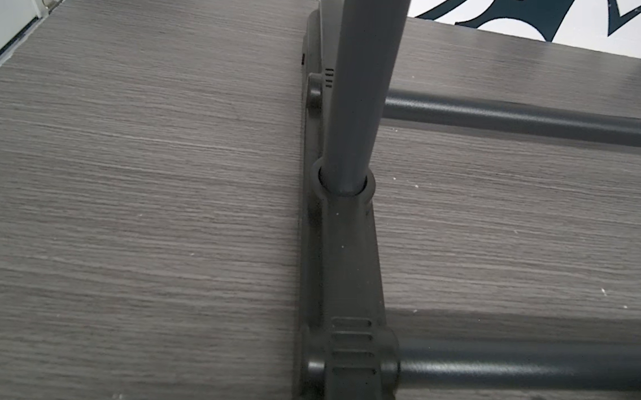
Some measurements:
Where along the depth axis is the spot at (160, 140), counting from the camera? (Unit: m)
Roughly 0.232 m
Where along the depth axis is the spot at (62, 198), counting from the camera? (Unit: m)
Roughly 0.197 m
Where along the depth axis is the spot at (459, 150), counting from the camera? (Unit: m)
Roughly 0.266 m
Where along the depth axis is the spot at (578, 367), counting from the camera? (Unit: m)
Roughly 0.144 m
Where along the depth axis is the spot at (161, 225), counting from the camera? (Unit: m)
Roughly 0.194 m
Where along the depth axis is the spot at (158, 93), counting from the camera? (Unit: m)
Roughly 0.261 m
